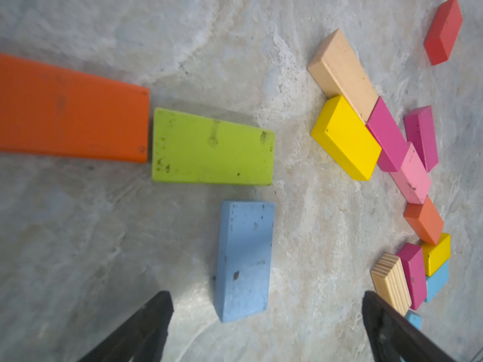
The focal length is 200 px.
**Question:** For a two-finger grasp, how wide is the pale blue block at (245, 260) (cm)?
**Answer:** ~3.0 cm

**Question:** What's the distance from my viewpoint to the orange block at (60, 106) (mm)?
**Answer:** ~69 mm

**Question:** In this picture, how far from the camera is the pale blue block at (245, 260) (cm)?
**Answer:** ~10.9 cm

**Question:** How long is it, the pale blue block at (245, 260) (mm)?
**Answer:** ~59 mm

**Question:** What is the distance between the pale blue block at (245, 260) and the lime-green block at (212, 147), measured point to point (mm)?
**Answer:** ~58 mm

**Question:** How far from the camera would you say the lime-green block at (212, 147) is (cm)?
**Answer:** ~9.5 cm

